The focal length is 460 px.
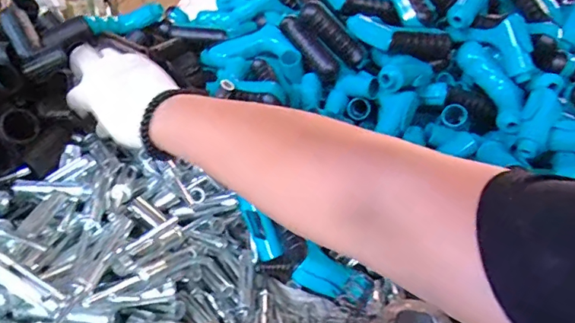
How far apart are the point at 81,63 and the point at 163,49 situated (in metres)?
0.227

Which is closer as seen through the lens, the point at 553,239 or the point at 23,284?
the point at 553,239

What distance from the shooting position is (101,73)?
1.538ft

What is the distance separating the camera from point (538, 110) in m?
0.572

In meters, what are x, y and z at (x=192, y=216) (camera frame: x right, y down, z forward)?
(-0.107, 0.062, 0.519)

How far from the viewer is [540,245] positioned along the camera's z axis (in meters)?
0.225

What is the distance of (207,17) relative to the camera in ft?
2.767

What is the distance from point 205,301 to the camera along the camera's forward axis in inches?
18.90

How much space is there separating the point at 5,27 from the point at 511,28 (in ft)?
2.117

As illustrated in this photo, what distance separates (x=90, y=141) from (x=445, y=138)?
17.54 inches

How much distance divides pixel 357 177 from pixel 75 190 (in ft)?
0.936

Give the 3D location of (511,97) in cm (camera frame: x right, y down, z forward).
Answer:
(30.7, -8.7, 63.2)

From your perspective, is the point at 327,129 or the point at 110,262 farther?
the point at 110,262

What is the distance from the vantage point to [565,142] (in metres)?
0.564

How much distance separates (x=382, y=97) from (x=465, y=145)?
0.125 meters

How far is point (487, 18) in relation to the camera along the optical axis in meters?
0.660

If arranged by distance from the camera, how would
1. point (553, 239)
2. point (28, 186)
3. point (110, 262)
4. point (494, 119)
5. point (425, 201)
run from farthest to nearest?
point (494, 119), point (28, 186), point (110, 262), point (425, 201), point (553, 239)

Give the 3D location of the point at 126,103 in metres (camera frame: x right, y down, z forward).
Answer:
(-0.164, -0.059, 0.467)

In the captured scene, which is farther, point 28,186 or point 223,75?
point 223,75

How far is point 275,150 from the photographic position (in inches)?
13.34

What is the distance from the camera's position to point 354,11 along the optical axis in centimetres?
69.6

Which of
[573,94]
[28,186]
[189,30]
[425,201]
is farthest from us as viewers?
[189,30]

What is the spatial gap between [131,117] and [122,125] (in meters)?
0.012
